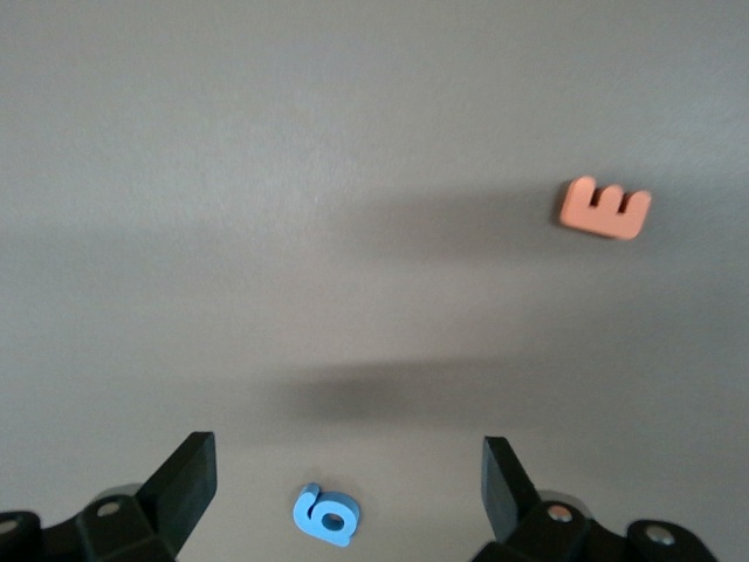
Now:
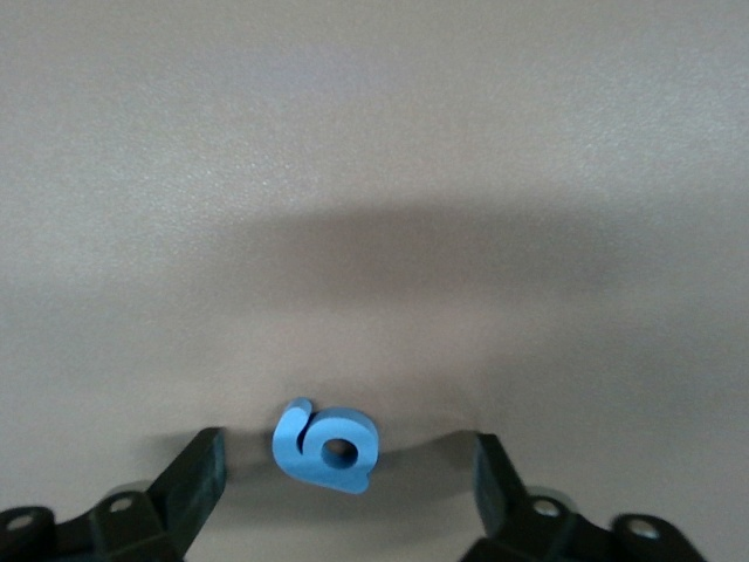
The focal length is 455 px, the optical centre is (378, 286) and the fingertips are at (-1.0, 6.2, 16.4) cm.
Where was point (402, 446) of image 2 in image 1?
[373, 525]
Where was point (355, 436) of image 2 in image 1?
[343, 514]
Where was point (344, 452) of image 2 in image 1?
[336, 520]
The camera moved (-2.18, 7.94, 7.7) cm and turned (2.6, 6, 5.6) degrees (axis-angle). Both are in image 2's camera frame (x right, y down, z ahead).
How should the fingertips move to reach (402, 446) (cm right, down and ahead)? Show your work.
Match in image 1: (373, 525)
Lens distortion: small
With the camera's turn undone = (373, 525) rotated by (-2.6, -6, -5.6) degrees = (350, 555)
Disparity in y = 555 - 446 = 109 px
Pixels from centre = 555 - 286 = 269 px
Depth = (focal length × move down - pixels from centre × move ahead) / disparity = (455 × 7.94 - 269 × 7.7) / 109 = (3612.7 - 2071.3) / 109 = 1541.4 / 109 = 14.1 cm
Right of the camera = (x - centre x) × depth / focal length = (402 - 378) × 14.1 / 455 = 0.7 cm
Down from the camera = (y - centre y) × depth / focal length = (446 - 286) × 14.1 / 455 = 5.0 cm
Offset = (right, down, depth) - fingertips = (0.7, 5.0, 14.1) - (-1.0, 6.2, 16.4) = (1.7, -1.2, -2.3) cm
Between the fingers? maybe
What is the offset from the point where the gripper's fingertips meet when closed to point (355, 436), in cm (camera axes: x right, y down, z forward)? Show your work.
Match in image 1: (343, 514)
Lens distortion: small
With the camera's turn undone = (343, 514) rotated by (-2.6, -6, -5.6) degrees = (318, 548)
Disparity in y = 548 - 436 = 112 px
Pixels from centre = 548 - 286 = 262 px
Depth = (focal length × move down - pixels from centre × move ahead) / disparity = (455 × 7.94 - 262 × 7.7) / 112 = (3612.7 - 2017.4) / 112 = 1595.3 / 112 = 14.2 cm
Right of the camera = (x - centre x) × depth / focal length = (355 - 378) × 14.2 / 455 = -0.7 cm
Down from the camera = (y - centre y) × depth / focal length = (436 - 286) × 14.2 / 455 = 4.7 cm
Offset = (right, down, depth) - fingertips = (-0.7, 4.7, 14.2) - (-1.0, 6.2, 16.4) = (0.3, -1.5, -2.2) cm
Between the fingers? maybe
